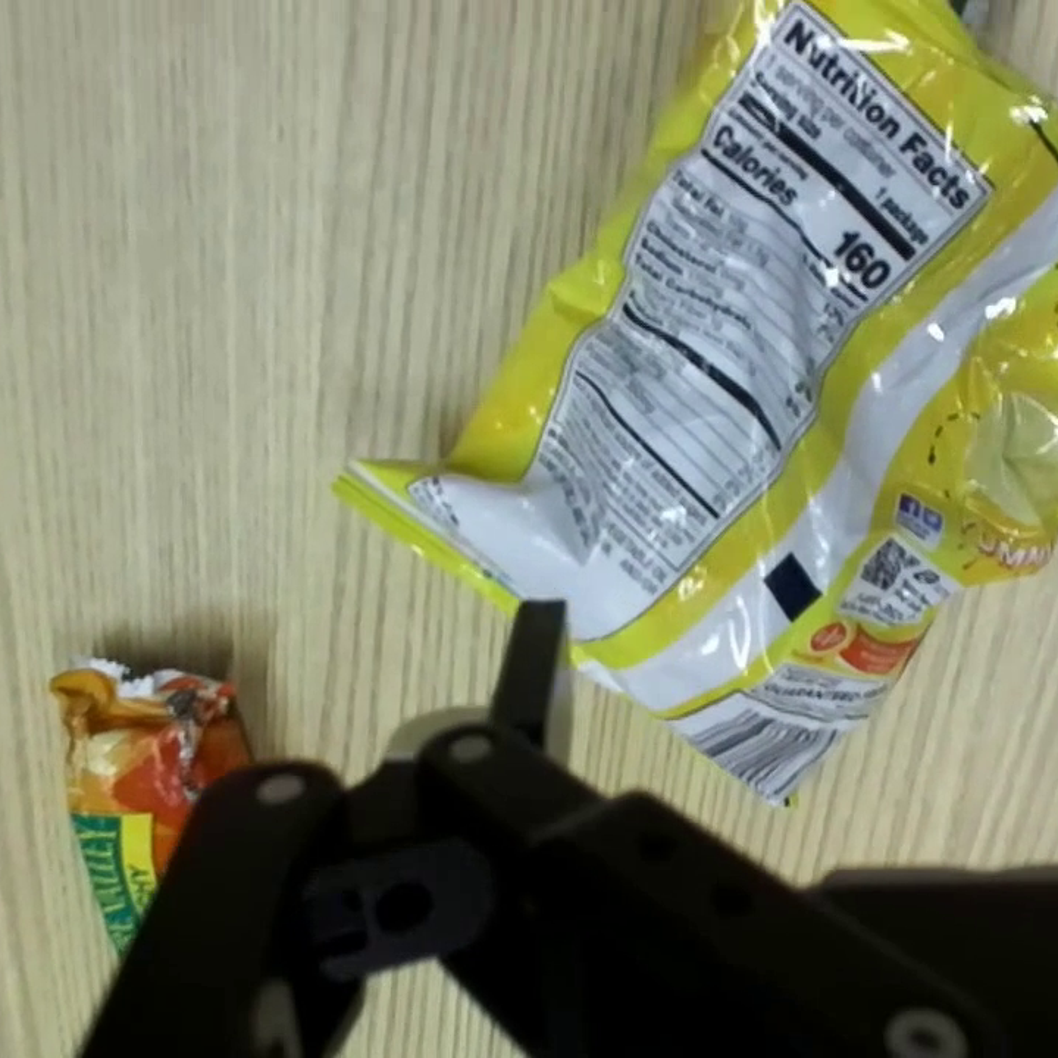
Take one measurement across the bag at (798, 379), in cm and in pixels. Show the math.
Actual size ≈ 10.6 cm
Edge pixels: (609, 218), (1028, 574)
Size in pixels = √((1028 − 609)² + (574 − 218)²) = 550 px
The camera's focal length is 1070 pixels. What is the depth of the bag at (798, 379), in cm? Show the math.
Distance from the camera = focal length × actual size / size in pixels = 1070 × 10.6 / 550 = 20.6 cm
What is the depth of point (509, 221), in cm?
22.8
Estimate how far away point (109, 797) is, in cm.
25.5
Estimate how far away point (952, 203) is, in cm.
18.8
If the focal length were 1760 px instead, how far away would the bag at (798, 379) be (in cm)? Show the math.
Distance from the camera = focal length × actual size / size in pixels = 1760 × 10.6 / 550 = 33.9 cm
